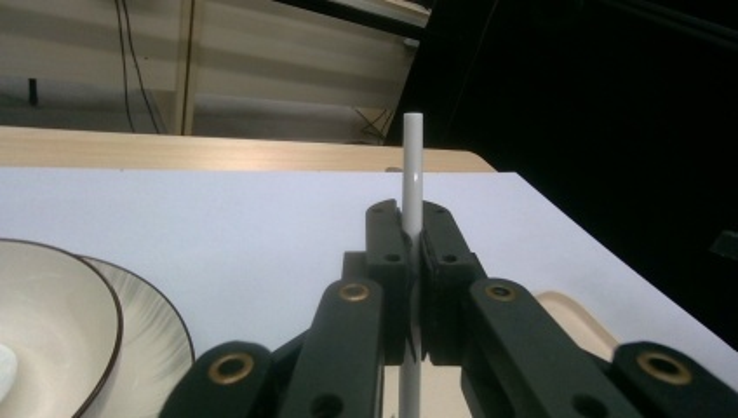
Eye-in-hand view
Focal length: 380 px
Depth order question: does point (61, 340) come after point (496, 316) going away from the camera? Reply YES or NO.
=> YES
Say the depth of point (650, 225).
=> Around 97.9 cm.
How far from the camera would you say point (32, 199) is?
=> Close to 28.4 cm.
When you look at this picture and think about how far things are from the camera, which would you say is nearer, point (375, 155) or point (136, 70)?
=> Point (375, 155) is nearer the lens.
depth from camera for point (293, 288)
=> Maybe 30.5 cm.
